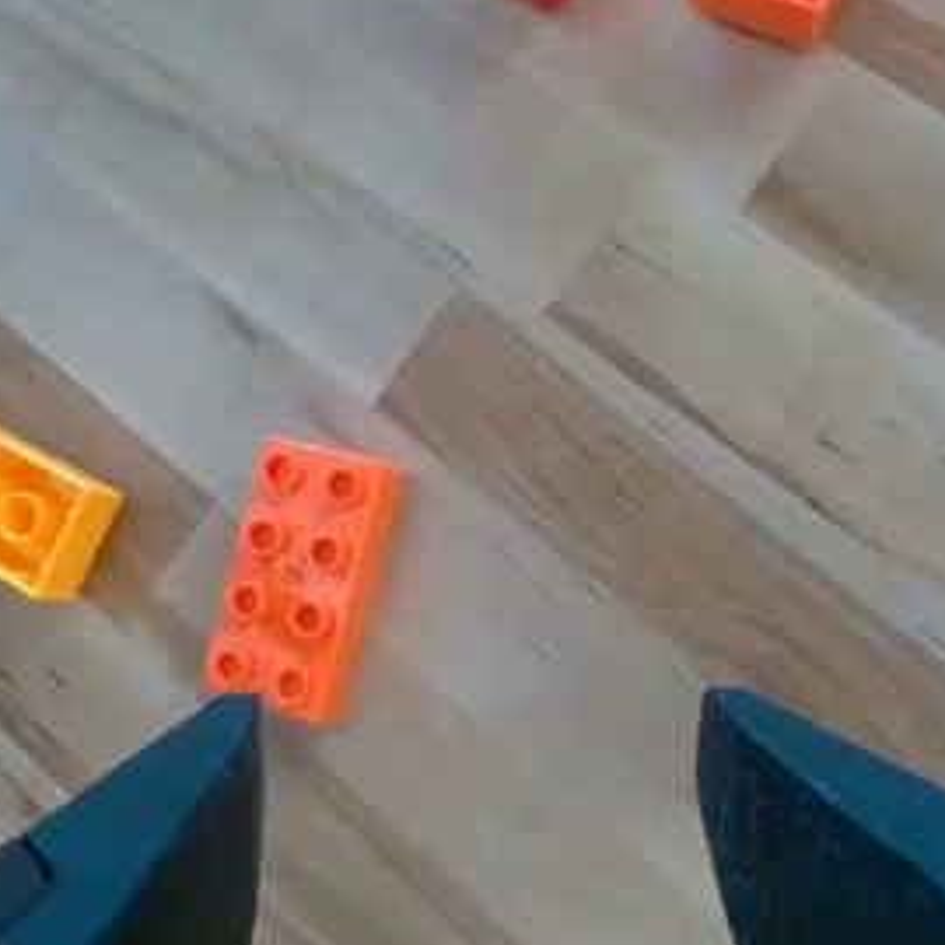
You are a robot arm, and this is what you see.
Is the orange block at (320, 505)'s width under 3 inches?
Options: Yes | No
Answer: Yes
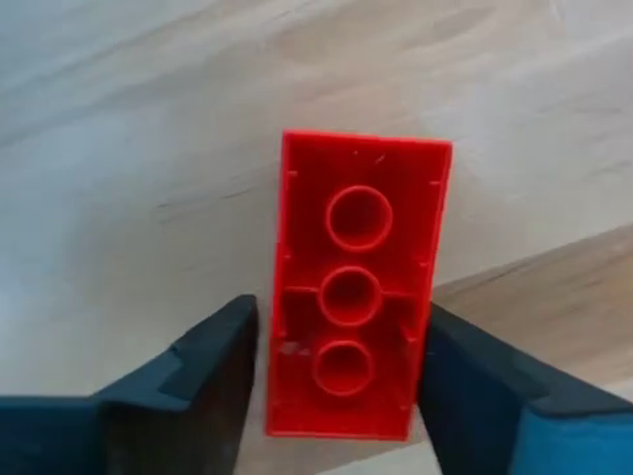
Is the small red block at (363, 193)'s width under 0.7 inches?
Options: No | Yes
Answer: No
